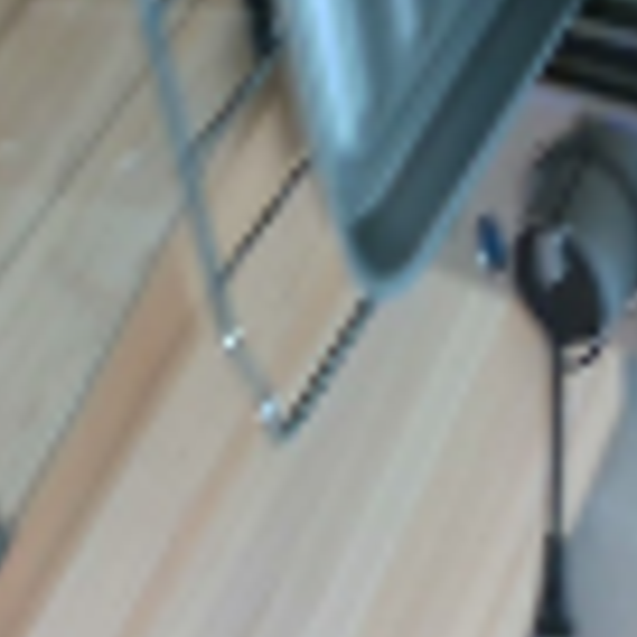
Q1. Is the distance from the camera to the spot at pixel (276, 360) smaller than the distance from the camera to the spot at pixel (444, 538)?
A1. Yes.

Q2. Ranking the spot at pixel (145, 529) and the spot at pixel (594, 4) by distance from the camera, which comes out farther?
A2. The spot at pixel (145, 529).

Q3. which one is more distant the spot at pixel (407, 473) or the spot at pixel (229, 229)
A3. The spot at pixel (407, 473).

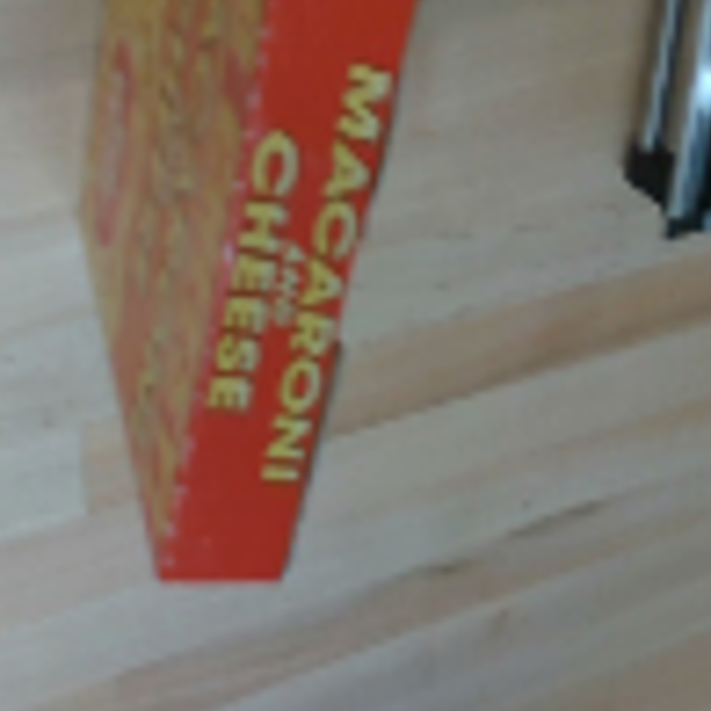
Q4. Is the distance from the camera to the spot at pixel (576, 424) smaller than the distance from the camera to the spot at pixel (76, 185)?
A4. No.

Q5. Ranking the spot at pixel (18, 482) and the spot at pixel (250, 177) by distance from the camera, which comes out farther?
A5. The spot at pixel (18, 482).

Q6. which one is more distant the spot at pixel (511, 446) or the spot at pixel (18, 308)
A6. The spot at pixel (511, 446).

